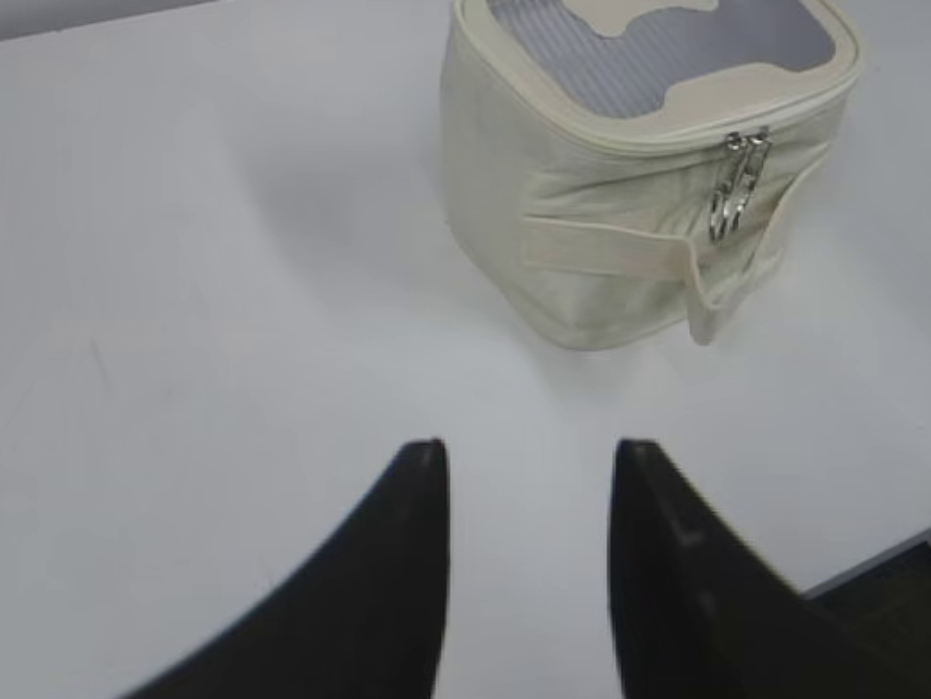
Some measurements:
[request] What forward distance along the gripper's pointing direction separates the fingertips from the bag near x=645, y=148?
[reply] ~256 millimeters.
[request] If the gripper were to line up with the bag, would it shift left or right?
[reply] Right.
